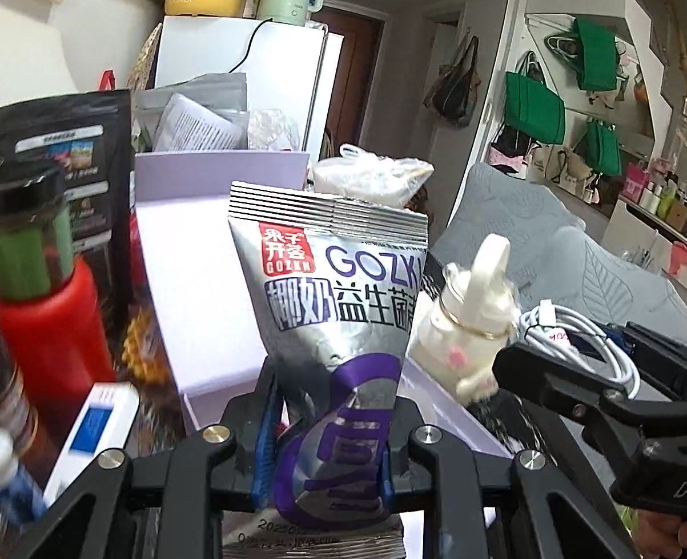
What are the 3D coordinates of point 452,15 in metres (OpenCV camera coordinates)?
(0.912, -2.085, 2.118)

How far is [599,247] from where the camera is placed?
507 mm

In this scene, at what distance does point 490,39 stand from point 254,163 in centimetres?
204.6

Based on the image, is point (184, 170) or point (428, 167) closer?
point (184, 170)

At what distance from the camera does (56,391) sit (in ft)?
0.601

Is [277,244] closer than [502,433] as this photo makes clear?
Yes

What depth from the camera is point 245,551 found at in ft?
0.277

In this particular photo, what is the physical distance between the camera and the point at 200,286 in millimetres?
314

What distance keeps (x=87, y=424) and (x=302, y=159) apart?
386 mm

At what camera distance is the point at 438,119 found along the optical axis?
92.06 inches

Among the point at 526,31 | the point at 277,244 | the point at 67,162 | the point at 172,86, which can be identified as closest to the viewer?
the point at 277,244

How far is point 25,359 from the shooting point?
0.510ft

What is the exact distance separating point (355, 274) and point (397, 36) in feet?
12.730

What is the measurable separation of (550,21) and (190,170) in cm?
228.2

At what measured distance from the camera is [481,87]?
5.809 ft

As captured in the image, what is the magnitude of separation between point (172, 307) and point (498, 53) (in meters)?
2.092

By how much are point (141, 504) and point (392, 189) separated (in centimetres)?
47.5

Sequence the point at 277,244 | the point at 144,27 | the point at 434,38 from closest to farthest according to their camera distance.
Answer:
1. the point at 277,244
2. the point at 144,27
3. the point at 434,38

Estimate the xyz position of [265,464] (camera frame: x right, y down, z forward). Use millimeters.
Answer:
(-18, 44, 74)

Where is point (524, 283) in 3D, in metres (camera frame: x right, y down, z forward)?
(0.345, 0.009, 0.604)

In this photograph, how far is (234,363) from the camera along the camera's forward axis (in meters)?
0.287

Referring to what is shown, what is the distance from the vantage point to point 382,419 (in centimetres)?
7.6

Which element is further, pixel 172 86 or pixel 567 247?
pixel 567 247
